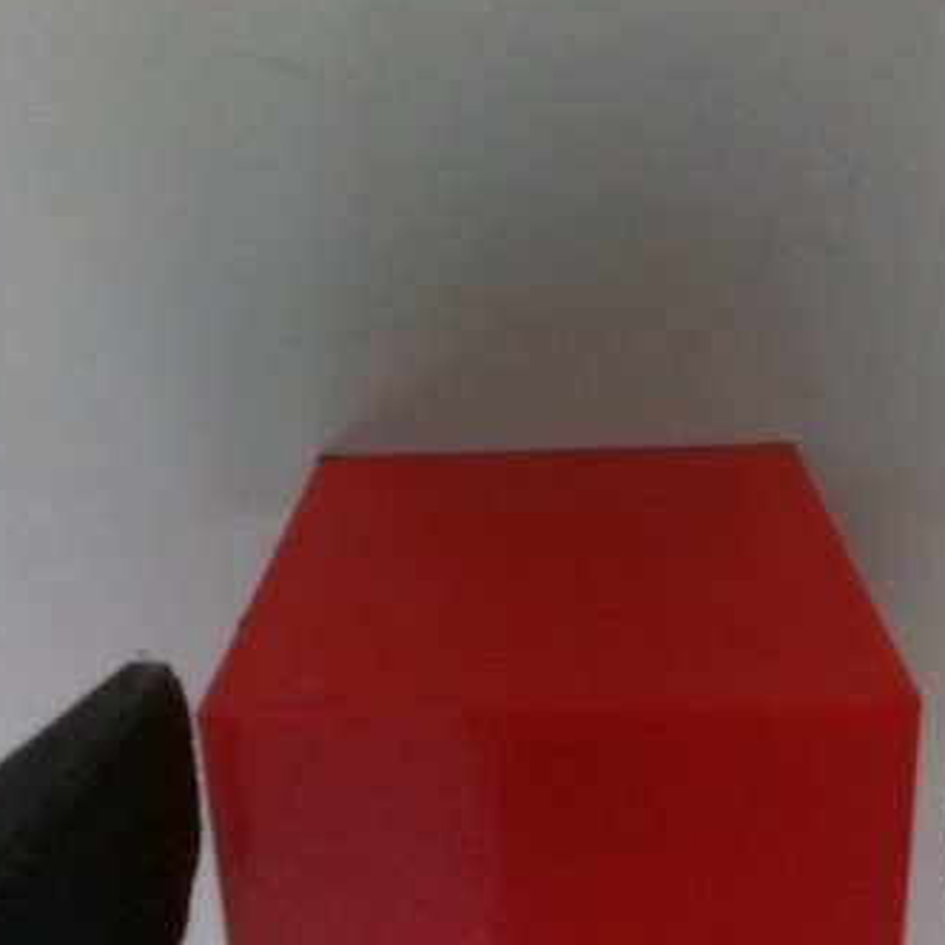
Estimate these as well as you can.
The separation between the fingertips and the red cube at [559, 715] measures 0.025 metres.
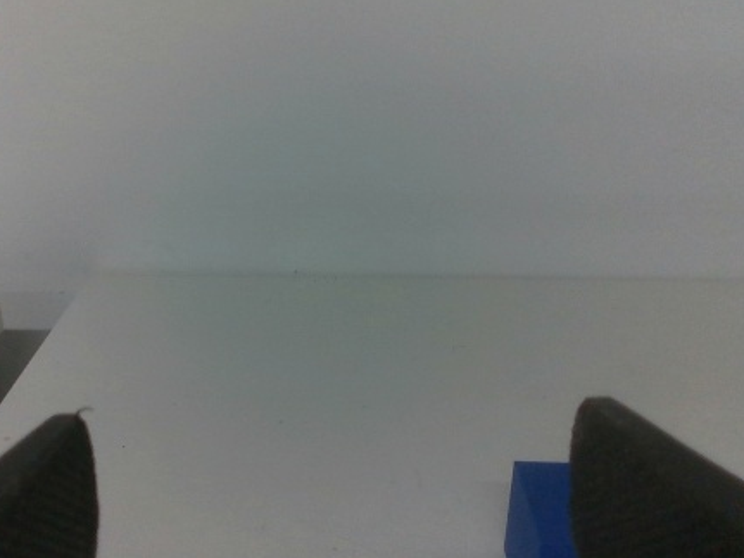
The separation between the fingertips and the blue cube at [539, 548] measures 0.230 metres.
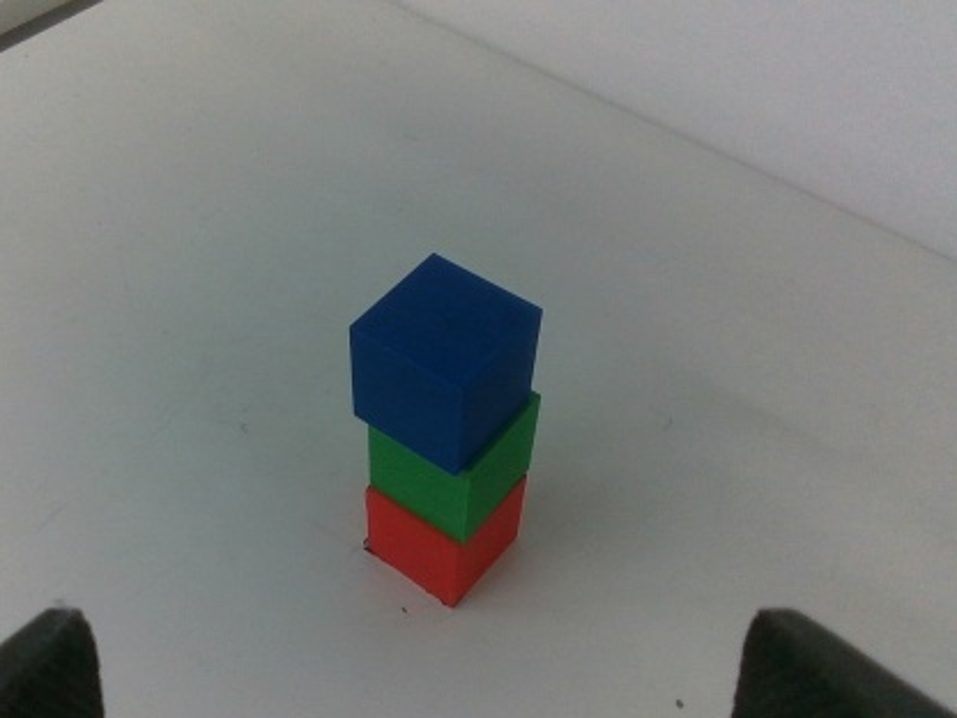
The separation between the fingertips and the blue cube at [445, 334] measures 0.249 metres.
